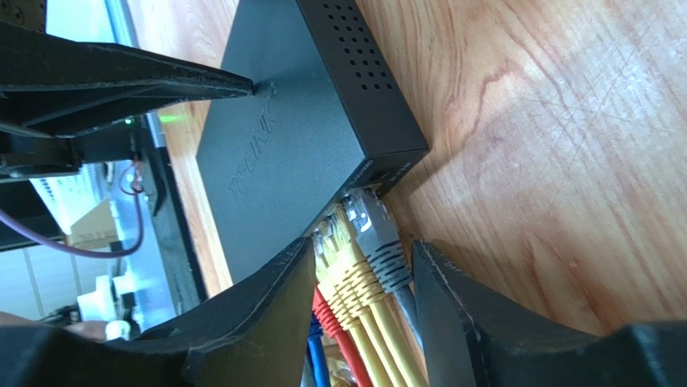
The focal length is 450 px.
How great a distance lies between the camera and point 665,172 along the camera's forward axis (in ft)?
0.28

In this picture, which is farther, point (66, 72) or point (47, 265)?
point (47, 265)

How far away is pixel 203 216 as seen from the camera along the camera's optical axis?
392 mm

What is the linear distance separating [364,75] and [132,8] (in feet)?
1.55

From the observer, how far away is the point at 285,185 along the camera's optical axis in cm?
17.7

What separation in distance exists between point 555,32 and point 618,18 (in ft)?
0.05

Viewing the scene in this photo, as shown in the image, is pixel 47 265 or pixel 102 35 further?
pixel 47 265

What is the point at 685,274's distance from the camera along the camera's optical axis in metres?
0.08

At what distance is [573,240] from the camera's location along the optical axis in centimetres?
10.4

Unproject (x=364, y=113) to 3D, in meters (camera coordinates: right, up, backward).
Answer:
(0.007, 0.025, -0.137)

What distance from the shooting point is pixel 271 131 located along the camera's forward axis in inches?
7.14

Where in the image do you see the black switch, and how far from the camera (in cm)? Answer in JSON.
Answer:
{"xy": [287, 125], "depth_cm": 16.8}

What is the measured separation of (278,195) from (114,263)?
97.2 centimetres

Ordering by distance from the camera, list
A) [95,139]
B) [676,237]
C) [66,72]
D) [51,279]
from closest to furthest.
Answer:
1. [676,237]
2. [66,72]
3. [95,139]
4. [51,279]

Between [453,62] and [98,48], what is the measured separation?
108 mm

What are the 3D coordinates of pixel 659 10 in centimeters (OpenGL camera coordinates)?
(6.1, 3.5, -8.1)

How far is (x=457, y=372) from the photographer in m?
0.09

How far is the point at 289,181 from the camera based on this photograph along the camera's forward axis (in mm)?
174
